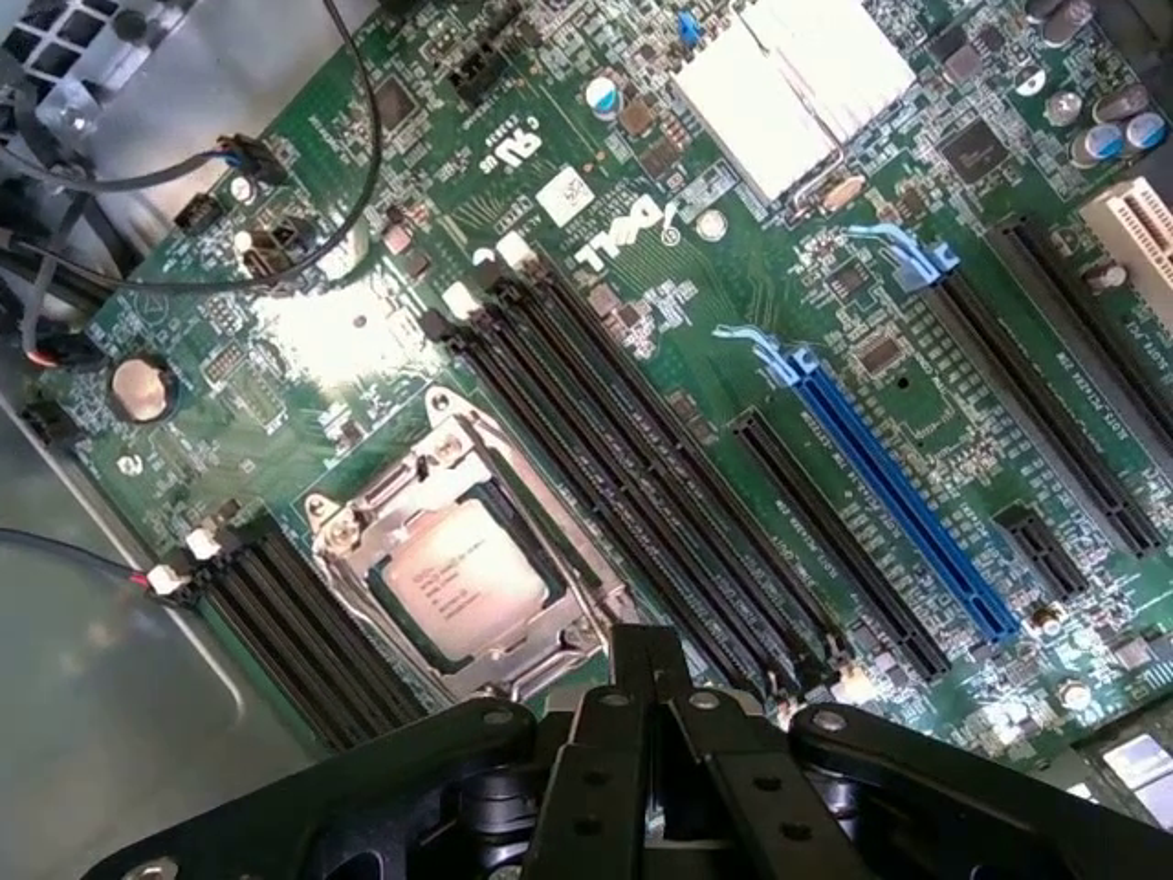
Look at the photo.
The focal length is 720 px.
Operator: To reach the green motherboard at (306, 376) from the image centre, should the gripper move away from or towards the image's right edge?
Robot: away from
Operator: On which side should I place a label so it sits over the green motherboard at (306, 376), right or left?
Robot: left
